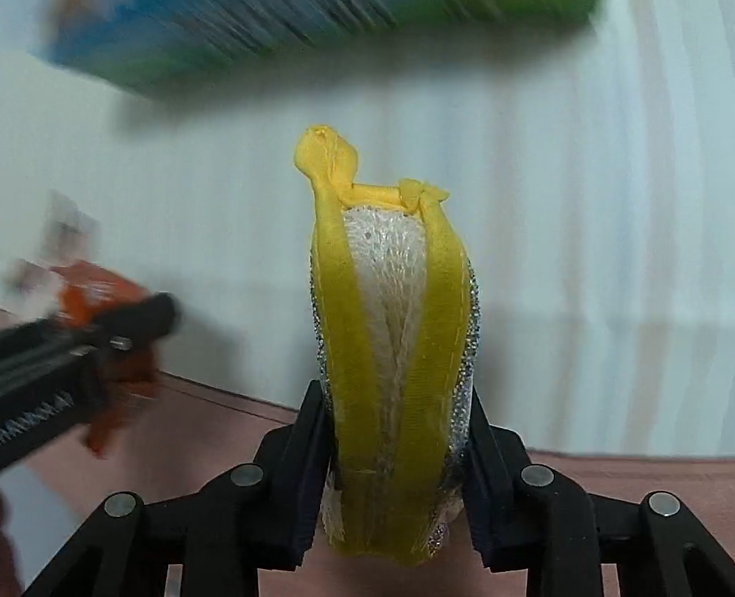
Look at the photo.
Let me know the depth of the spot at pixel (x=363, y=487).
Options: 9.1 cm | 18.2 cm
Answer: 9.1 cm
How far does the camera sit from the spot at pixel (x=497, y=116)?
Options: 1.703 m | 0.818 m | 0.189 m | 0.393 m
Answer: 0.189 m
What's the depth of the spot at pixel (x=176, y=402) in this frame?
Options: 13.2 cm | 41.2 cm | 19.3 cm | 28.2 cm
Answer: 28.2 cm
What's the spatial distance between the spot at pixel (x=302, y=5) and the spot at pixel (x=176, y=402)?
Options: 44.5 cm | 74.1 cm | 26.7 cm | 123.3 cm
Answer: 26.7 cm
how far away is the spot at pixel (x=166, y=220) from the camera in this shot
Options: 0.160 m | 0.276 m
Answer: 0.276 m
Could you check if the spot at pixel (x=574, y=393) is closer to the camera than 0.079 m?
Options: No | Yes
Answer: No
